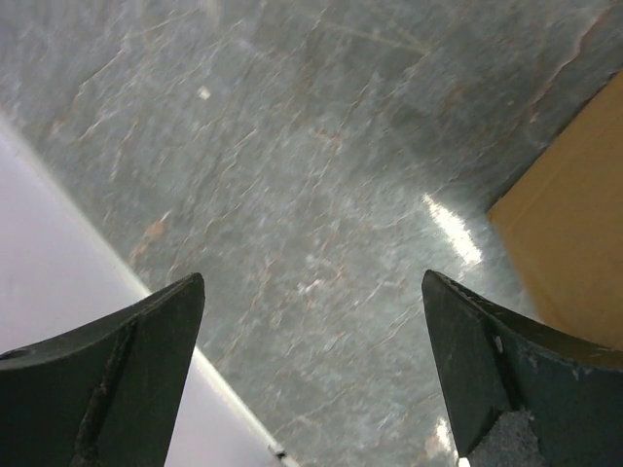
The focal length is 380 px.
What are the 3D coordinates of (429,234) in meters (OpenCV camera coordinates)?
(0.071, 0.000, 0.239)

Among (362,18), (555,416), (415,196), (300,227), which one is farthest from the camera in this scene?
(300,227)

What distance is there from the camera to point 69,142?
0.281 m

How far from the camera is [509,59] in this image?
0.191 meters

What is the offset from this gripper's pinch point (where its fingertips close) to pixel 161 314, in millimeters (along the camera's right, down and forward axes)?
(-44, 5, -39)

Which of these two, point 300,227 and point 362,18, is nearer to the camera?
point 362,18

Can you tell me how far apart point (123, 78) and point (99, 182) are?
8.4 centimetres

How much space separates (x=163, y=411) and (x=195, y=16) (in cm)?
21.3

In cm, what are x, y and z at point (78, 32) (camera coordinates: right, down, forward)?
(-15.5, -13.1, 24.5)

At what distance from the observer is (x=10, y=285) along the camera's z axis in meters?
0.301

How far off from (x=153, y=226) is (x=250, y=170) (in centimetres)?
9.8

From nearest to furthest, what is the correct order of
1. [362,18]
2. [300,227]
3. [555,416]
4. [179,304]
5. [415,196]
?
[555,416]
[179,304]
[362,18]
[415,196]
[300,227]

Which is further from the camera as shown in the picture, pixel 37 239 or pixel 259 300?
pixel 37 239

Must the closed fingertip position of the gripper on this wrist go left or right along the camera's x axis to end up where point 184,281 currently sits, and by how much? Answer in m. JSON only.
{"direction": "left", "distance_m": 0.046}

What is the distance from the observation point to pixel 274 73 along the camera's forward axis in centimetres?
22.4

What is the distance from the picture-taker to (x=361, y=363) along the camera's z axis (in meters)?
0.295

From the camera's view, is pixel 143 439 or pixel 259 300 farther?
pixel 259 300

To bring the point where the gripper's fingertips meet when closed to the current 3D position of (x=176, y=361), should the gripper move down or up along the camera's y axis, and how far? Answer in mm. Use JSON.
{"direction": "down", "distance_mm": 22}

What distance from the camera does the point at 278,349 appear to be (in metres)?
0.311

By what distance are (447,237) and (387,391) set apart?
0.139 metres

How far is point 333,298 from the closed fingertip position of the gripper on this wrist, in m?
0.132

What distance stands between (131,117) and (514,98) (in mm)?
238

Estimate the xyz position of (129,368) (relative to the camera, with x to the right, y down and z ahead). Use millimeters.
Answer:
(-45, 32, 92)

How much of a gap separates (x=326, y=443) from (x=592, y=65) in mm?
338

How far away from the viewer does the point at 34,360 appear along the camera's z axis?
7.1 centimetres

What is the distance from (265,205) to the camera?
0.856ft

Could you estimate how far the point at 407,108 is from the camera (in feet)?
0.699
